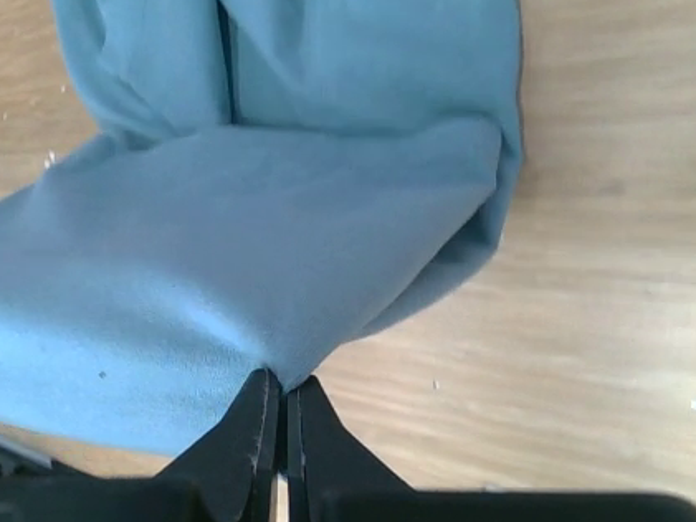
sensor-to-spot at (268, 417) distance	106 mm
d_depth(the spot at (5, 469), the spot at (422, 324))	263 mm
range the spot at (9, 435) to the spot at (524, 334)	526 mm
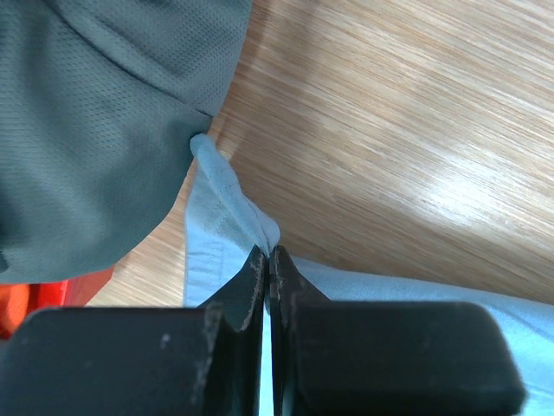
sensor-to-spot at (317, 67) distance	165 mm
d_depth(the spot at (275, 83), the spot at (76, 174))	74 mm
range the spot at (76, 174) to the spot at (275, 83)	108 mm
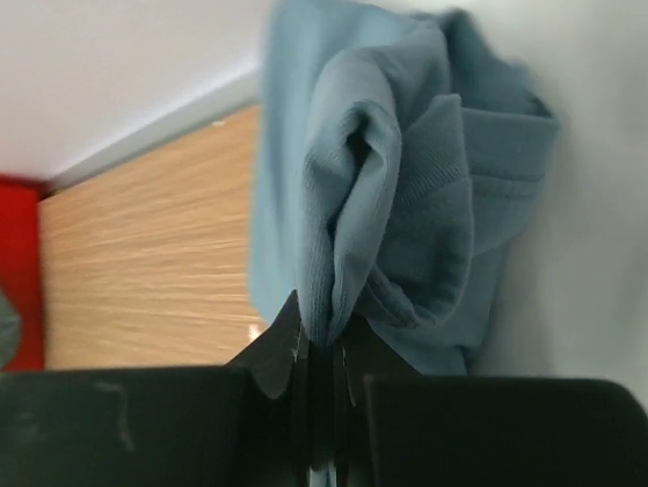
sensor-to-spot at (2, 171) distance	718 mm
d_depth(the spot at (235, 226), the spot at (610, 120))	213 mm
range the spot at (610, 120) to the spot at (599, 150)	12 mm
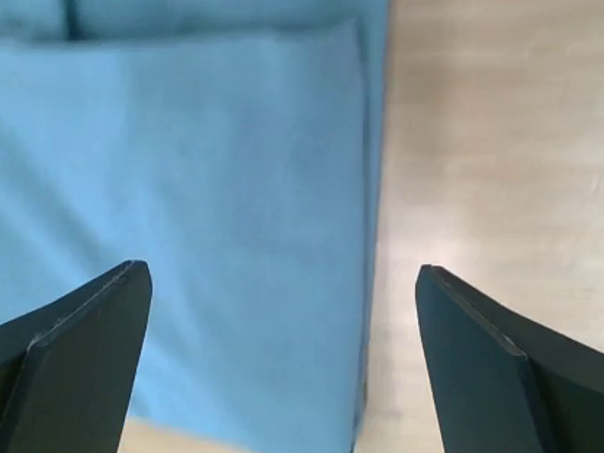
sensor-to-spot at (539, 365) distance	82 mm
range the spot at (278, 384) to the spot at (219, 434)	47 mm
